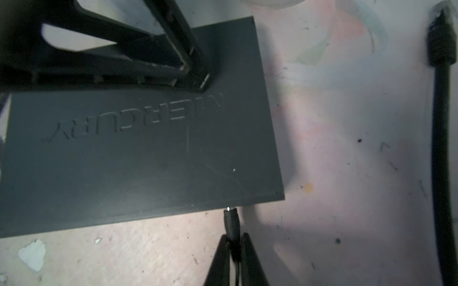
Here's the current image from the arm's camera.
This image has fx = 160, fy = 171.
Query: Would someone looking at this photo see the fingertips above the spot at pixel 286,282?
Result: Yes.
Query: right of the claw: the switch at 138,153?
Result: No.
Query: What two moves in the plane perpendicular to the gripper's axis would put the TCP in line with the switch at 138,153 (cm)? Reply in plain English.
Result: To line the gripper up with the switch at 138,153 in its own frame, it should move 5.3 centimeters to the left and 4.4 centimeters up.
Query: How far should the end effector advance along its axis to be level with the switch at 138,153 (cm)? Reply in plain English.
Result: Projected onto the approach axis, the distance from the fingertips to the switch at 138,153 comes to 2.2 centimeters.
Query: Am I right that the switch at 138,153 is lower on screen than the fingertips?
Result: No.
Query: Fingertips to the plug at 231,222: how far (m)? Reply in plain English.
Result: The plug at 231,222 sits 0.013 meters from the gripper's fingertips.
